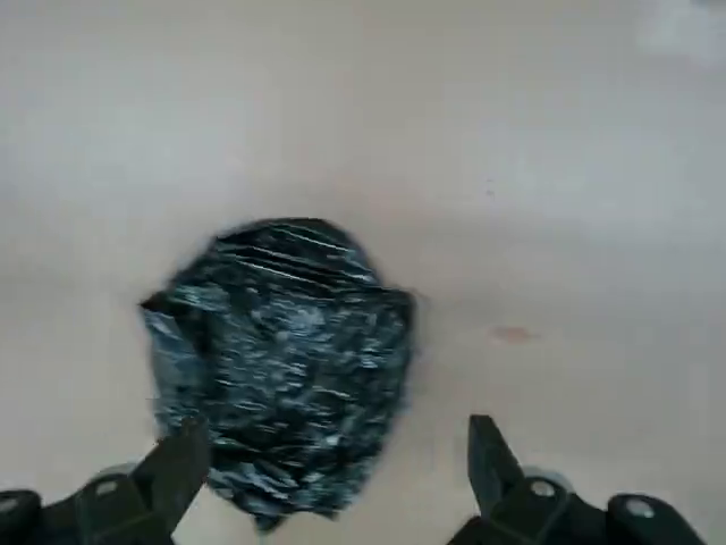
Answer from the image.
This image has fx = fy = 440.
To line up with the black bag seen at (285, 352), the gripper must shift left.
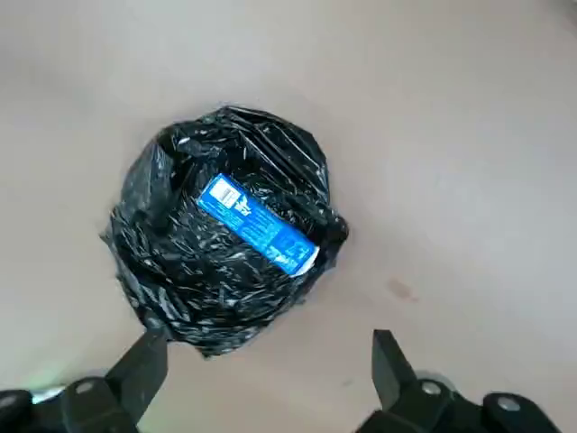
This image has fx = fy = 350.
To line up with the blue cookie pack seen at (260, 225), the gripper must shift left.
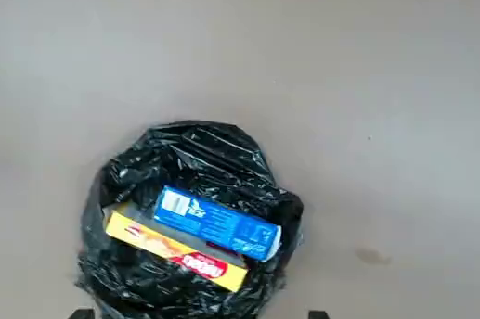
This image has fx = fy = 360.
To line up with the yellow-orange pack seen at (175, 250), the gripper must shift left.
